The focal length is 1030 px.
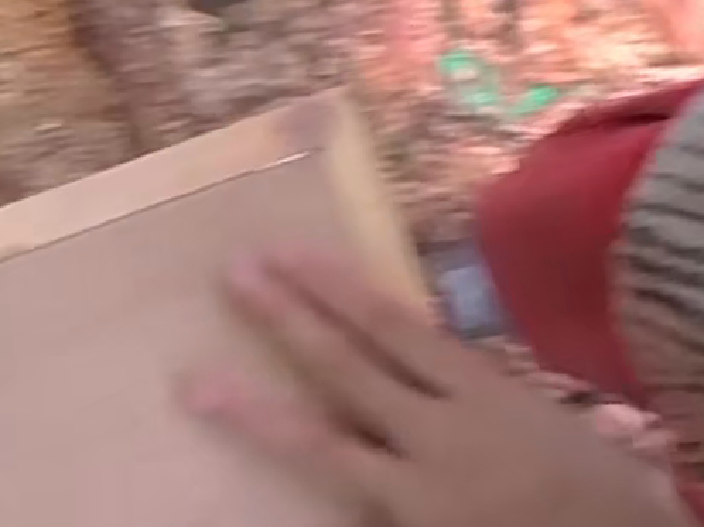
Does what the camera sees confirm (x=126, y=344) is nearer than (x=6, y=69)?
Yes

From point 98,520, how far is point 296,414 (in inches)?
3.38

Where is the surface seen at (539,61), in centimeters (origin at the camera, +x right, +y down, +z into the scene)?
(25.2, -28.0, 145.0)

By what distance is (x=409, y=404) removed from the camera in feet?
1.290

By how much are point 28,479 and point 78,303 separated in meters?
0.069

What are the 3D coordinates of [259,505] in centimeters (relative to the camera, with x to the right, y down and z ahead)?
(-3.6, 8.9, 40.0)

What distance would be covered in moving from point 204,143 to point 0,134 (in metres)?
0.926

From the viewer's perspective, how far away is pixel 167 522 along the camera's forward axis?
1.304 feet

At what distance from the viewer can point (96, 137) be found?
1245 millimetres

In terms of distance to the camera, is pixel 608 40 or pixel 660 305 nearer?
pixel 660 305

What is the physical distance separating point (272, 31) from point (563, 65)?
401 mm

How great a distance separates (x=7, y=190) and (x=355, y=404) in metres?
0.947

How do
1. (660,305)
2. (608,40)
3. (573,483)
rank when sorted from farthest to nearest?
1. (608,40)
2. (660,305)
3. (573,483)

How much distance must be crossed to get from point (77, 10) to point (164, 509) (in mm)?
959

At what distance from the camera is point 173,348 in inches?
15.59

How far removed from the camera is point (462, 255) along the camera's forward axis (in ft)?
4.607

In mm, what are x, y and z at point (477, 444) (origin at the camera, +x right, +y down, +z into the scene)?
(42, 62, 388)

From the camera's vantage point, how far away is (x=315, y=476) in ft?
1.283

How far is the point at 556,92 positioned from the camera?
57.46 inches

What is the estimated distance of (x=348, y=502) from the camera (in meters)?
0.402

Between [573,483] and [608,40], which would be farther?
[608,40]

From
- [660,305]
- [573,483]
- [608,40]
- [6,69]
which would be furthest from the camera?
[608,40]

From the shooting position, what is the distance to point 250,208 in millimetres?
402
